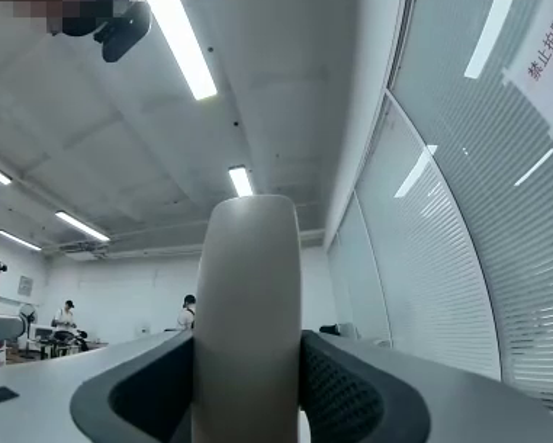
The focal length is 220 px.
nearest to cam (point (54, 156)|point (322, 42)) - point (322, 42)
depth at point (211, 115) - 2.60m
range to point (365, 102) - 1.50m
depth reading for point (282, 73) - 2.17m
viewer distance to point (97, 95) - 1.94m
